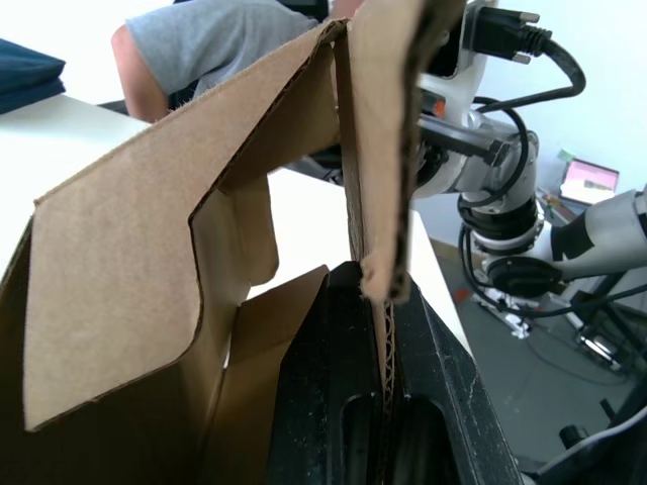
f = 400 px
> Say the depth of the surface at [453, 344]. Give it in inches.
Close to 2.7 in.
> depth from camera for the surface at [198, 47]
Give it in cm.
It's about 79.8 cm away.
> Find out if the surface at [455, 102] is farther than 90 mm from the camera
Yep
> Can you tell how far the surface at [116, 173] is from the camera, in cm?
I'd estimate 6.1 cm.
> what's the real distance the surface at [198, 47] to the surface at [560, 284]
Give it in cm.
Around 77.1 cm.
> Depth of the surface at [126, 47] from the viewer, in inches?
Depth: 30.8 in.
